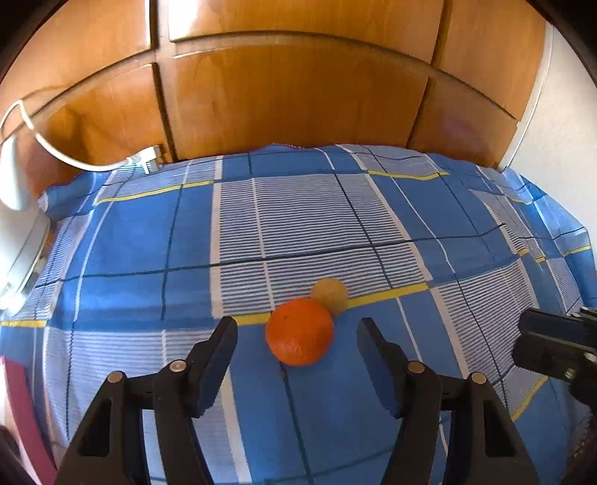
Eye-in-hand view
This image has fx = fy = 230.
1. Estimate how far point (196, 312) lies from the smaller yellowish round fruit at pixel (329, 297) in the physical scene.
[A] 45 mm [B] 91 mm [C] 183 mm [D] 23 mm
B
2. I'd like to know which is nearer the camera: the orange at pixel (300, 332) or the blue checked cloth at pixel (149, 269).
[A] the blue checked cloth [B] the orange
B
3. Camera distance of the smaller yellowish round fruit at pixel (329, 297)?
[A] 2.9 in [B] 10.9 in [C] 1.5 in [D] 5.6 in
D
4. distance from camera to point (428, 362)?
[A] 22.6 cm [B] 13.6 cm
B
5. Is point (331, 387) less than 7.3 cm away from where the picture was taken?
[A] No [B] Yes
A
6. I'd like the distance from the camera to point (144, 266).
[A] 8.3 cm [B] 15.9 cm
B
